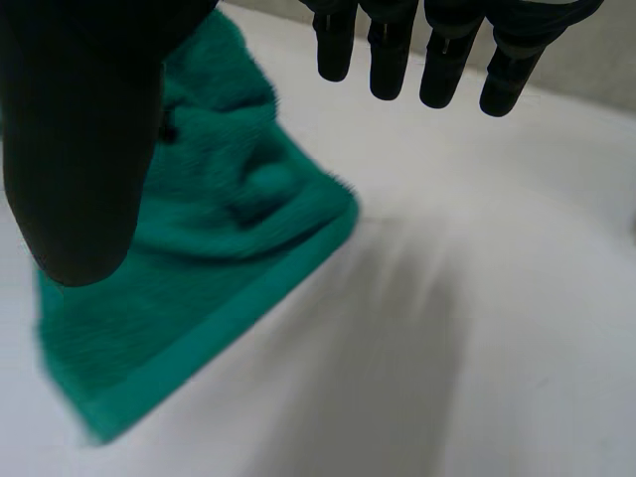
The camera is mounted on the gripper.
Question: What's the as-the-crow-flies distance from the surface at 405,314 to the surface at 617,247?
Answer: roughly 199 millimetres

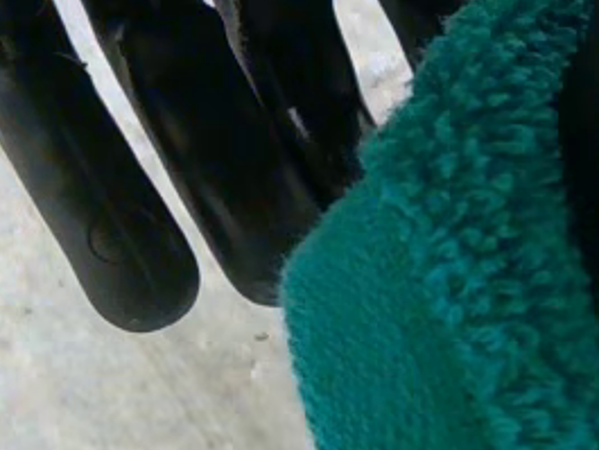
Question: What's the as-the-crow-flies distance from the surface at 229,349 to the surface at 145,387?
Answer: roughly 75 millimetres

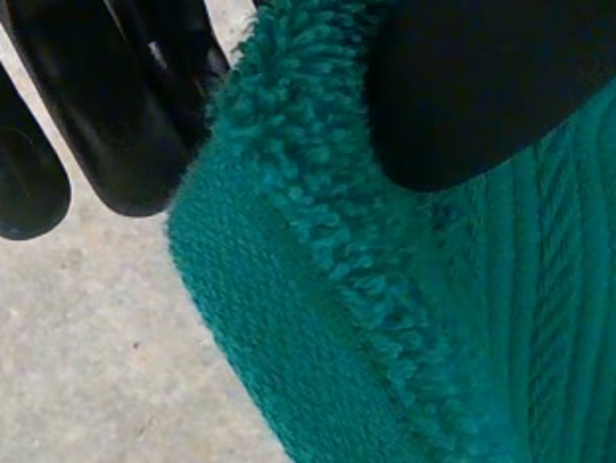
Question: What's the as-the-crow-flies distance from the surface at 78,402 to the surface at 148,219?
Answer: roughly 156 millimetres

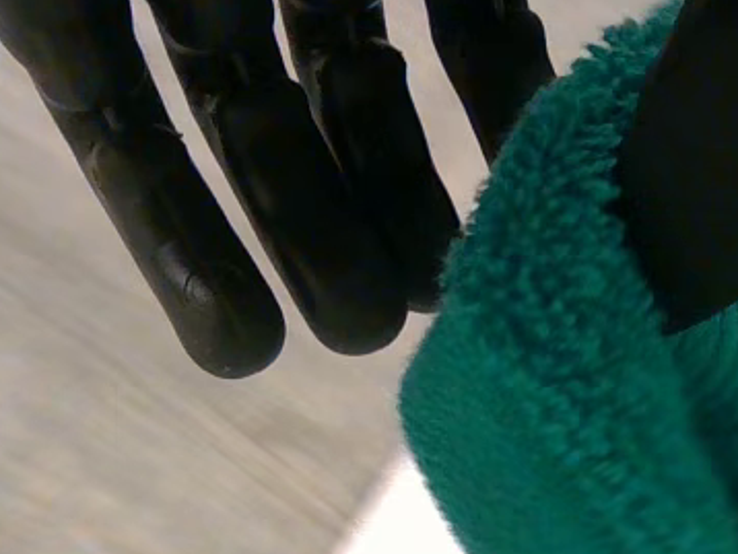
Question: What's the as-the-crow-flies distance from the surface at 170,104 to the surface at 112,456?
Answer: roughly 285 millimetres

